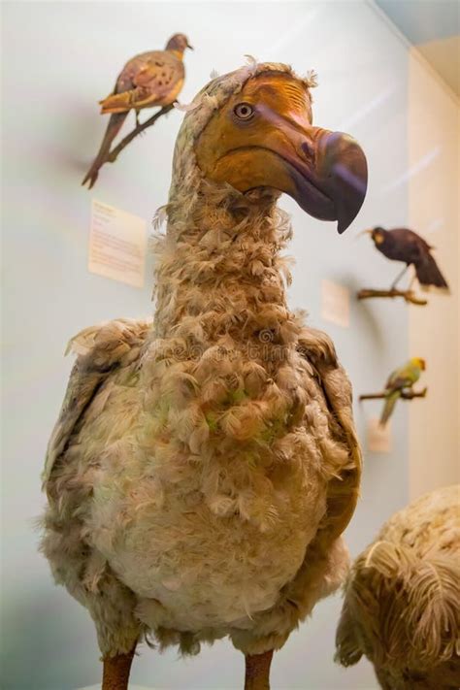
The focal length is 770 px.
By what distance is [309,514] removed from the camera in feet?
3.18

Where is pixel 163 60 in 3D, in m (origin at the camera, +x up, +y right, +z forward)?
(0.57, -0.13, 1.54)

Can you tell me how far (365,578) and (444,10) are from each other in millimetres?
1269

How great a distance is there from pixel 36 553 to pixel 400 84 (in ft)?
4.59

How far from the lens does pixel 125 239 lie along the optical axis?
4.96 ft

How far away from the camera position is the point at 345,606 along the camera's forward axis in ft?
4.40

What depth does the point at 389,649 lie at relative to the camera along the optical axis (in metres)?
1.22

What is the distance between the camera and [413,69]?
190cm

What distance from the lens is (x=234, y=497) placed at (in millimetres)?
874

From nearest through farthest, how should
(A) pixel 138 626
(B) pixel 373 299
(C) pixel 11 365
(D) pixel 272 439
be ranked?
(D) pixel 272 439
(A) pixel 138 626
(C) pixel 11 365
(B) pixel 373 299

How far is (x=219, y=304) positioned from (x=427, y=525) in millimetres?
653

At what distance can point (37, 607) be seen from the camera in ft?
4.40

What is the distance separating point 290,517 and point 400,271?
130 cm

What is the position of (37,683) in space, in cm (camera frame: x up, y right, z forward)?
(-58, -33, 132)

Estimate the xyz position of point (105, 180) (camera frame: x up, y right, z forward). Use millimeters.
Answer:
(320, -244, 1505)

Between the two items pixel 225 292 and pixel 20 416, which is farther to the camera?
pixel 20 416

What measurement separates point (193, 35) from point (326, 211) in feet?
3.08

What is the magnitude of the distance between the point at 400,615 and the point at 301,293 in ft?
2.54

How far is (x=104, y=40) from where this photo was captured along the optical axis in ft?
5.09

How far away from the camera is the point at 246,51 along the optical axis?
1531mm

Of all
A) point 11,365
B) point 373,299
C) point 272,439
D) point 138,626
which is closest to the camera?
point 272,439

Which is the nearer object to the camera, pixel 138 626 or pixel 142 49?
pixel 138 626

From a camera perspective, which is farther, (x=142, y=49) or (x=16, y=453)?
(x=142, y=49)
